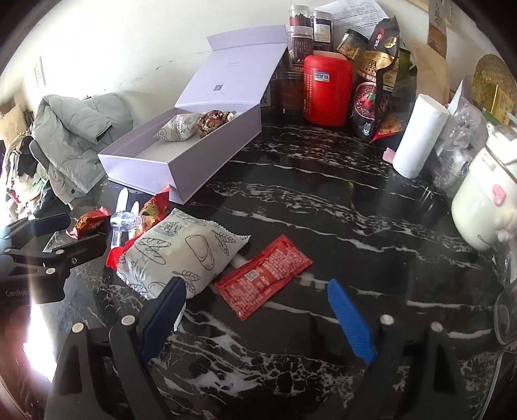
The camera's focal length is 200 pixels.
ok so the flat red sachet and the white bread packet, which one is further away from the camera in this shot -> The flat red sachet sits farther back.
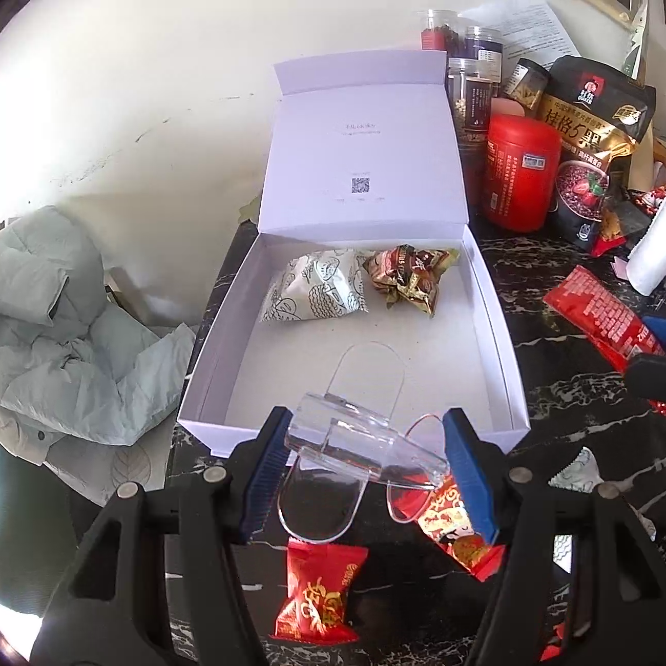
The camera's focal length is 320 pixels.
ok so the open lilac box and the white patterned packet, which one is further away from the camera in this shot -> The white patterned packet sits farther back.
